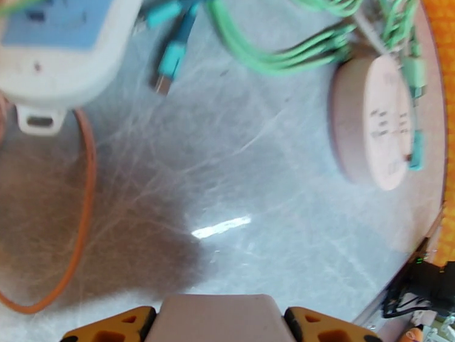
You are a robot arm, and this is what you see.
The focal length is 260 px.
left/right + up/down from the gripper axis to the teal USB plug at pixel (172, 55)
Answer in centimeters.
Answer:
You'd move 1.7 centimeters left and 8.9 centimeters up.
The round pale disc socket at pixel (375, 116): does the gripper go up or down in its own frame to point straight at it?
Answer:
It's up.
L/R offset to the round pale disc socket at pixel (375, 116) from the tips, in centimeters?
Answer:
Close to 9.4 centimeters right.
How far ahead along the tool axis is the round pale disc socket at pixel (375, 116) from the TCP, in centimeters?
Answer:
7.2 centimeters in the pointing direction.
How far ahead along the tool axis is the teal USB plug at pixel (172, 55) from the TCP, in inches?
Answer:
About 1.4 inches.
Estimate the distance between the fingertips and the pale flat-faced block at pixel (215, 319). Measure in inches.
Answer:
Something like 0.8 inches.
